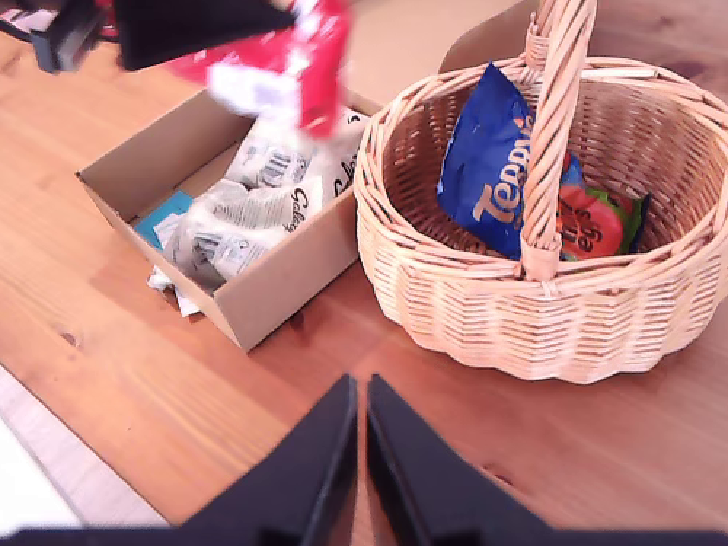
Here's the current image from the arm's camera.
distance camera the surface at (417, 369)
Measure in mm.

432 millimeters.

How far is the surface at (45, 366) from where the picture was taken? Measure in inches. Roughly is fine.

The surface at (45, 366) sits about 19 inches away.

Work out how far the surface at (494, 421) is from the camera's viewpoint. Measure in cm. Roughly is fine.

The surface at (494, 421) sits about 40 centimeters away.

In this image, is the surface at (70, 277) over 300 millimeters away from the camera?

Yes.

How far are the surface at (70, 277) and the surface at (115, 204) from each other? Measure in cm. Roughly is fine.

Around 7 centimeters.

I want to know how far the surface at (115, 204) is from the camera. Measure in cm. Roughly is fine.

I'd estimate 55 centimeters.

